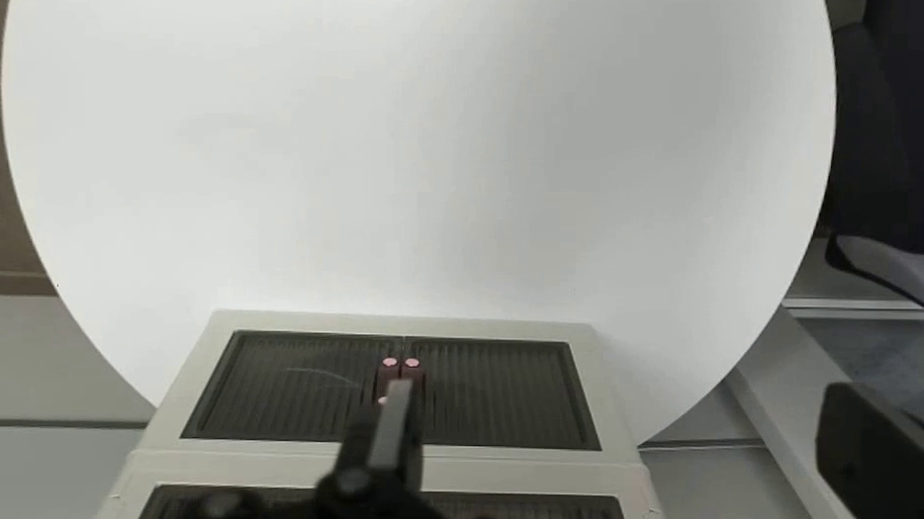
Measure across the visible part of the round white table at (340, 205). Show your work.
Real size ≈ 90.7 cm
Edge pixels: (20, 205), (818, 205)
Size in the image = 818 - 20 = 798 px
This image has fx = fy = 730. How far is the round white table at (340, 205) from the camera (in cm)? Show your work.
Distance from the camera = focal length × real size / size in the image = 730 × 90.7 / 798 = 83.0 cm
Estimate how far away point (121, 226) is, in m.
0.821
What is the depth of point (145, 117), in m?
0.762
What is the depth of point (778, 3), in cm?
74.3
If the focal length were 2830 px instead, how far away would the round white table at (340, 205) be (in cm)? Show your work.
Distance from the camera = focal length × real size / size in the image = 2830 × 90.7 / 798 = 321.7 cm
